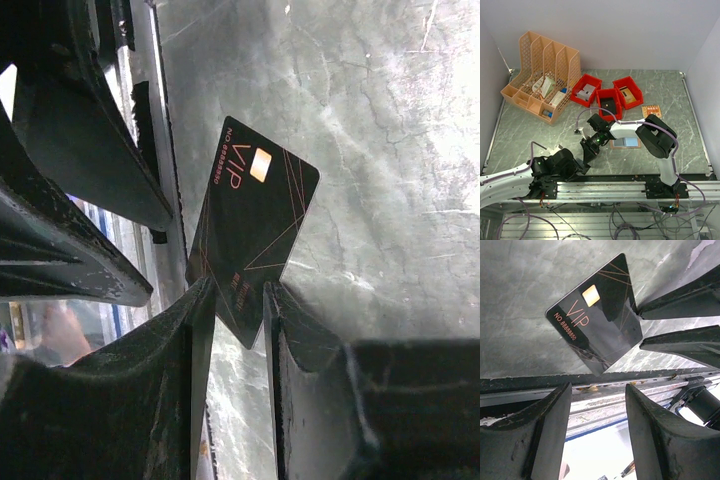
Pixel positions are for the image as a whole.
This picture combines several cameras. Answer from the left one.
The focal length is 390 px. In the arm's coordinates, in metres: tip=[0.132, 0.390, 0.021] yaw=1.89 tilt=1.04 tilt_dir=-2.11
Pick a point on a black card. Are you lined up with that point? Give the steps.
Black card: at (252, 219)
Going straight down, the gripper lands at: (266, 277)
Offset right in the image ≈ -0.007 m
Offset up in the image ≈ 0.022 m
Image right, in the arm's axes = (cos(yaw), sin(yaw)) = (cos(1.89), sin(1.89)) = (-0.314, 0.949)
Image up, in the arm's axes = (-sin(yaw), cos(yaw)) = (-0.949, -0.314)
Move = offset right × image right + offset up × image up = -0.007 × (-0.314, 0.949) + 0.022 × (-0.949, -0.314) = (-0.019, -0.014) m
New position = tip + move = (0.132, 0.390) + (-0.019, -0.014) = (0.113, 0.376) m
Length of the move = √((-0.019)² + (-0.014)²) = 0.024 m
Lined up (within 0.02 m)? 0.024 ≥ 0.02, so no
